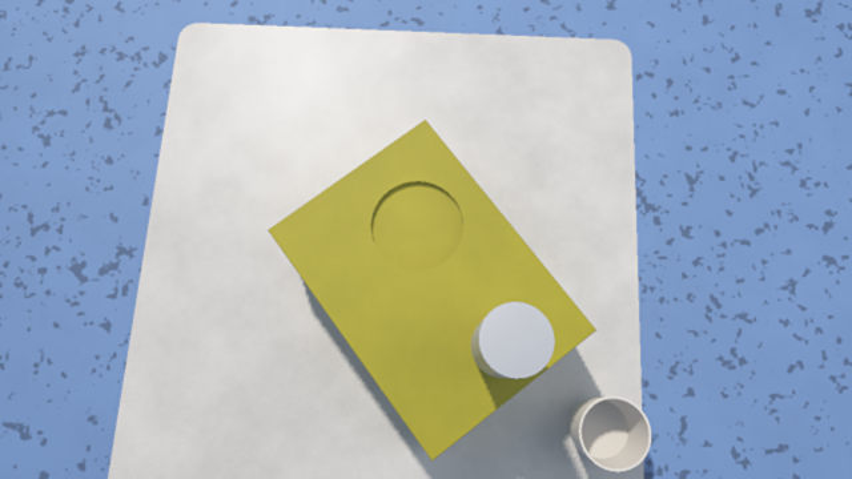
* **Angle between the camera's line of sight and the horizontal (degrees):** 77 deg
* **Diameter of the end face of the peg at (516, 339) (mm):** 34 millimeters
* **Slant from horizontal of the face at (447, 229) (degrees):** 0 deg
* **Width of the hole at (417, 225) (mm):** 52 millimeters
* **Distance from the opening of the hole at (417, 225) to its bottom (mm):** 3 millimeters
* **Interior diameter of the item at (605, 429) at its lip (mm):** 38 millimeters
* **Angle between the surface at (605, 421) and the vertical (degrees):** 90 deg
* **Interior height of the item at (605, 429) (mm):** 31 millimeters
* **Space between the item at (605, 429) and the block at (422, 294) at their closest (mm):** 33 millimeters
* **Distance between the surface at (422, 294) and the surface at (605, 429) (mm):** 147 millimeters
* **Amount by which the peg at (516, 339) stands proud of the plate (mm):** 57 millimeters
